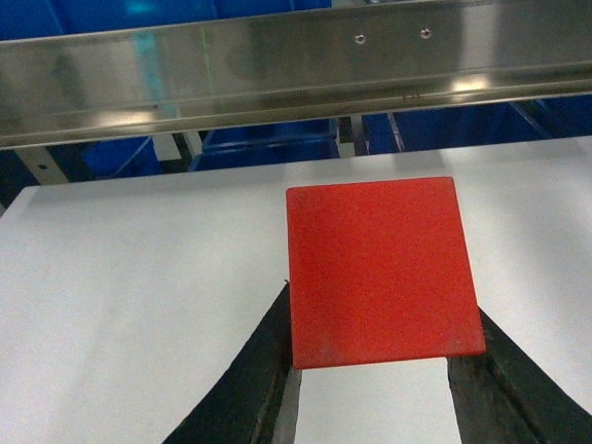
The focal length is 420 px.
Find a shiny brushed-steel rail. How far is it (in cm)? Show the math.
Pixel: (309, 65)
Edges: (323, 9), (333, 115)
Size in the image = sqrt((333 - 323)**2 + (115 - 9)**2) = 106 px
Physical size ~ 9.9 cm
Distance from the camera = focal length * physical size / size in the image = 420 * 9.9 / 106 = 39.2 cm
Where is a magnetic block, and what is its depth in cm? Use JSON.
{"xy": [382, 272], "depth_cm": 7.4}
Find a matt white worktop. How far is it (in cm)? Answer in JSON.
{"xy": [135, 291], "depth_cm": 38.7}
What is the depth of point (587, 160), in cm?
47.4
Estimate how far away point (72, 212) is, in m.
0.475
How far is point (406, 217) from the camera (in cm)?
7.7
